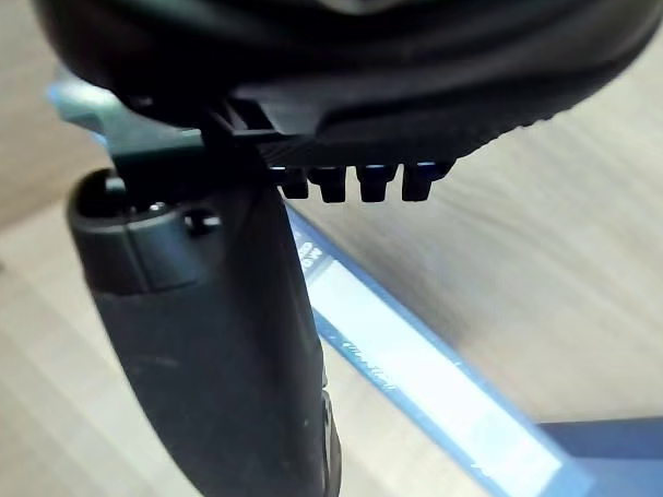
Which is nearer in depth, the spot at x=275, y=206 or the spot at x=578, y=54? Reply in plain English.
Answer: Looks like the spot at x=578, y=54.
Tell me how far into the scene the spot at x=115, y=245 sits, measured from the camera. Use m. Reply in plain English.
Answer: It's about 0.044 m away.
How far off is the spot at x=115, y=245 from the spot at x=528, y=103 (m)? Reply in plain English.
Answer: Looks like 0.062 m.
Where along the depth axis is the spot at x=528, y=103, counting from the camera (m)? Reply in plain English.
Answer: It's roughly 0.049 m from the lens.
What's the camera depth reading for the spot at x=216, y=297 (m)? Reply in plain English.
Answer: About 0.049 m.
Distance of the spot at x=239, y=320 from the lens (m)? Reply in plain English.
Answer: I'd estimate 0.052 m.
Give the depth of the spot at x=258, y=251 relative to the camera. Use m. Reply in plain English.
Answer: About 0.056 m from the camera.
Please determine how far apart the spot at x=275, y=206 and the spot at x=258, y=251 are. Use m. Reply in plain English.
Answer: approx 0.012 m
